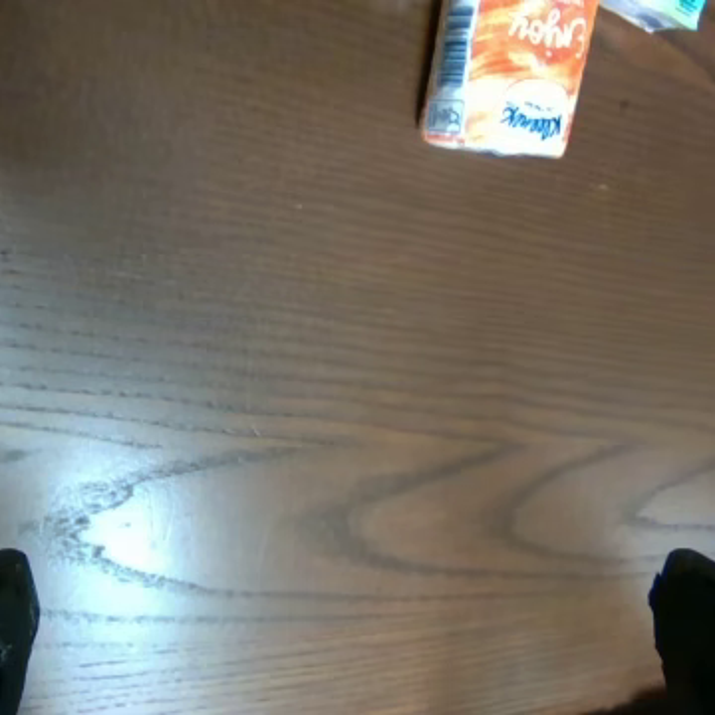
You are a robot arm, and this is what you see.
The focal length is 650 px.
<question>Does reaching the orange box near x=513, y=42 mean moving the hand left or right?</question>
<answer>The orange box near x=513, y=42 lies to the gripper's right.</answer>
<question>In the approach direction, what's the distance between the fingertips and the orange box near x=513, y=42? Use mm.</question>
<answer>The approach depth from the fingertips to the orange box near x=513, y=42 is about 175 mm.</answer>
